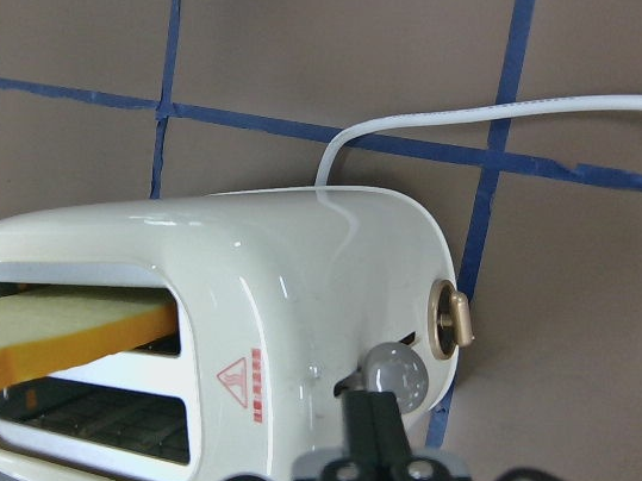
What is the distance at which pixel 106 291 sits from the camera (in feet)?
0.813

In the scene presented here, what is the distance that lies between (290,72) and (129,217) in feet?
0.592

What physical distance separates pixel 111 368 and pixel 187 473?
5.2 cm

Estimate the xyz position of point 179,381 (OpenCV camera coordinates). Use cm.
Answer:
(-5.2, 5.2, 20.6)

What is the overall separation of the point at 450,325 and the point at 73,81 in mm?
368

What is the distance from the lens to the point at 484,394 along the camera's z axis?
1.016ft

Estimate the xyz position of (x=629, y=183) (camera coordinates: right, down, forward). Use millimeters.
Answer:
(150, -27, 263)

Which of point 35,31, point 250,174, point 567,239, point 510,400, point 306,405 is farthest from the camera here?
point 35,31

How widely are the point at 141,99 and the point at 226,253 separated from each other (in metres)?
0.277

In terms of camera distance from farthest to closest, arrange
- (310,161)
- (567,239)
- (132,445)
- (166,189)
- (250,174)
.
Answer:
(166,189) > (250,174) > (310,161) > (567,239) > (132,445)

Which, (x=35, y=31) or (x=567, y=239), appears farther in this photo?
(x=35, y=31)

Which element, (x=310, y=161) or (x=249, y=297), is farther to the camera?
(x=310, y=161)

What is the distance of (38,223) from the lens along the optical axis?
0.238 meters

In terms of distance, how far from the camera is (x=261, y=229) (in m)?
0.192

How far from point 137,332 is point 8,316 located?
53 mm

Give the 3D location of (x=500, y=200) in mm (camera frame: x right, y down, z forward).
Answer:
(97, -22, 294)

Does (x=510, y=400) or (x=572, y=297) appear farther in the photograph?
(x=510, y=400)

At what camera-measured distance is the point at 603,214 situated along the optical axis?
271mm

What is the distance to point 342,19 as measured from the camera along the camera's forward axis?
0.329 m

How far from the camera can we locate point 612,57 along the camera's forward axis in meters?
0.261

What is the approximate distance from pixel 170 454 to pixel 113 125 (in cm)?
29.5

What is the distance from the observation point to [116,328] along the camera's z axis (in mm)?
206

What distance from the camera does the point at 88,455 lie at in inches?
9.39
